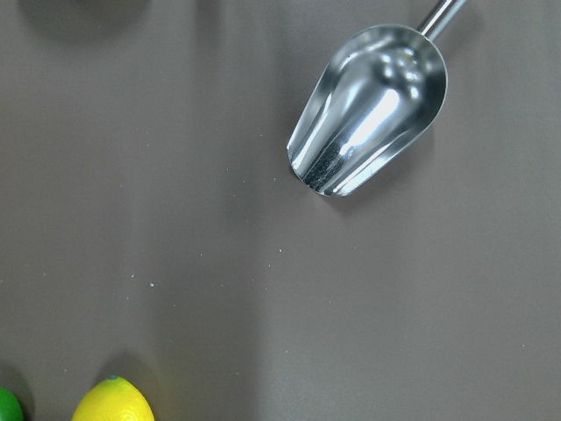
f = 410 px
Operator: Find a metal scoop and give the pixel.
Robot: <367, 110>
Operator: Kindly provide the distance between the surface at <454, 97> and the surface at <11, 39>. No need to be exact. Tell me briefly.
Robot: The distance separating the surface at <454, 97> and the surface at <11, 39> is roughly 421 mm.
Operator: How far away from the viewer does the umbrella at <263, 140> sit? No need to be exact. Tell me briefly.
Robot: I can't see the umbrella here.
